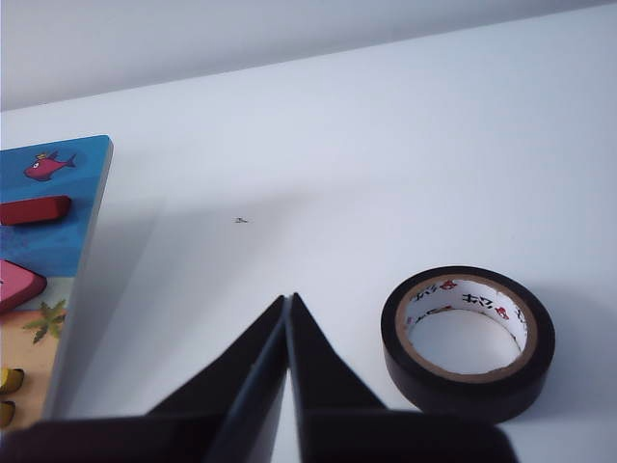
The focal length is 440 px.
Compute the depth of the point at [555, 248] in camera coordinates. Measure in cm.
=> 23.0 cm
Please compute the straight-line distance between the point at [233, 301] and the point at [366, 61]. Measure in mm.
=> 350 mm
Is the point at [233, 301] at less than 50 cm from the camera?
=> yes
